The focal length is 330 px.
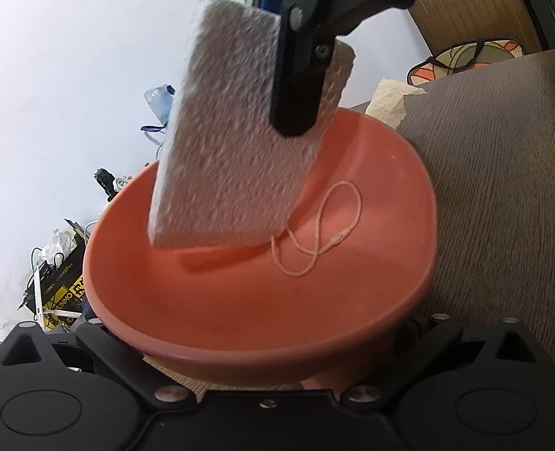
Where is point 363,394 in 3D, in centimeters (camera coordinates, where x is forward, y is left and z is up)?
(6.2, -1.9, -3.6)

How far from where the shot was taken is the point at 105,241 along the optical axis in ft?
0.444

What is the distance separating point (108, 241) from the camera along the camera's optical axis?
13.8 centimetres

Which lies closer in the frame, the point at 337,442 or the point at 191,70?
the point at 337,442

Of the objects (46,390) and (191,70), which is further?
(191,70)

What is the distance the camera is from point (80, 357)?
0.264ft

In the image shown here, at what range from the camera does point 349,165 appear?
17.3 cm

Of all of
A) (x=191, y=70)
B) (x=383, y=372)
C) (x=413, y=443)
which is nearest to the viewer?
(x=413, y=443)

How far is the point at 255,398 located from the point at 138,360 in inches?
1.36

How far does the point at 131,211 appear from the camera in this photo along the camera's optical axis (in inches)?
6.27

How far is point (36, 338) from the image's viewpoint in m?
0.071

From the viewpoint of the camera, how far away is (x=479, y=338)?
0.251ft

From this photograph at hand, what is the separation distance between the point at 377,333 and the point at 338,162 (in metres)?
0.119

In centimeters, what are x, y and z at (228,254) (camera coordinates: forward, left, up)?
(18.2, 2.7, -1.6)

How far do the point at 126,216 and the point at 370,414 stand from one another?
145mm

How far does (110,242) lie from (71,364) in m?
0.071

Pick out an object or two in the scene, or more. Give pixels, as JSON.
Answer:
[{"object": "crumpled beige paper", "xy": [390, 100]}]

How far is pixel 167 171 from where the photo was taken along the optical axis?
0.139 meters
